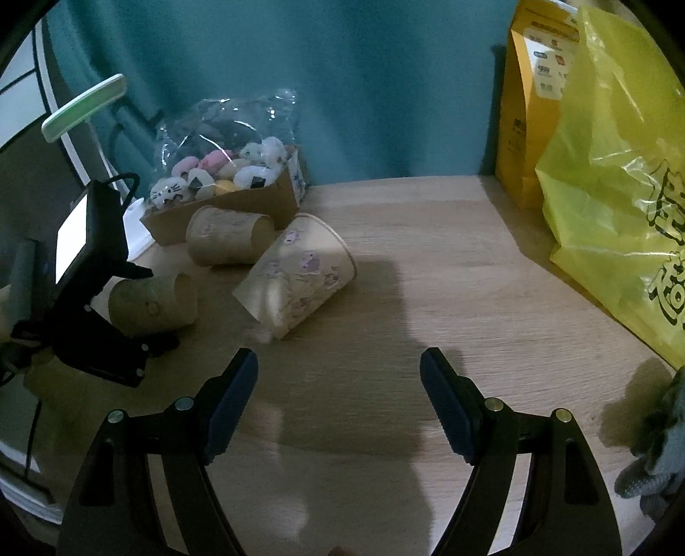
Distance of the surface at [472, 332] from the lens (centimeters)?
Estimated at 17.2 cm.
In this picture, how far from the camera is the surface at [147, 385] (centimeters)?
It's about 19.4 cm away.
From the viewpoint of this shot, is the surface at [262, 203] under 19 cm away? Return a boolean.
False
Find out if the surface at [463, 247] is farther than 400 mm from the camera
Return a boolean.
False
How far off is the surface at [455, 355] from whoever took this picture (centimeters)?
Close to 16.3 cm.
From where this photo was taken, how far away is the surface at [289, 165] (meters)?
I'd estimate 0.302 m.
